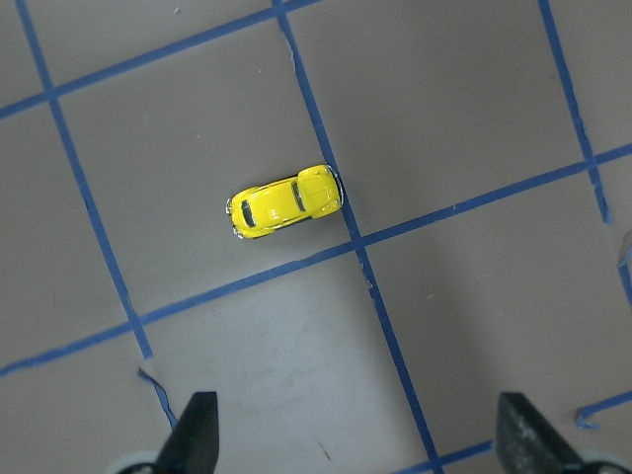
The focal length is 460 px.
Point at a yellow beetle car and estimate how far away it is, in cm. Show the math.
Pixel: (310, 195)
Edges: (231, 221), (340, 183)
Apparent size = √((340 − 231)² + (221 − 183)²) = 115 px
True size ≈ 10.0 cm
Distance = focal length × true size ÷ apparent size = 460 × 10.0 ÷ 115 = 40.0 cm
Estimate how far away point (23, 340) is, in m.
0.419
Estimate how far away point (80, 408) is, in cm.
42.4
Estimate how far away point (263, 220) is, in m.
0.392
